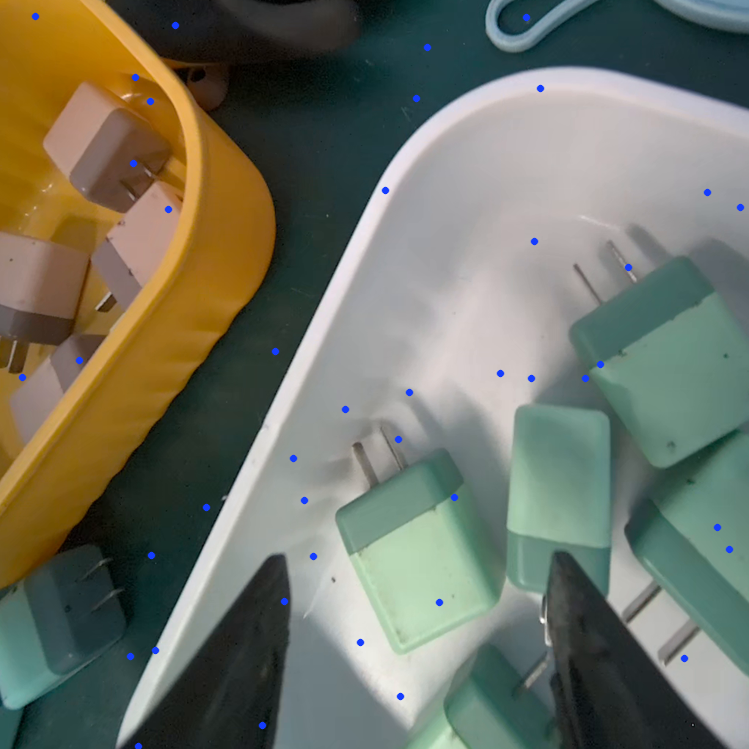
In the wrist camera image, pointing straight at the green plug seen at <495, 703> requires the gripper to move down.
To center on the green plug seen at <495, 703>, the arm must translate right.
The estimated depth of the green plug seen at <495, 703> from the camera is 14.3 centimeters.
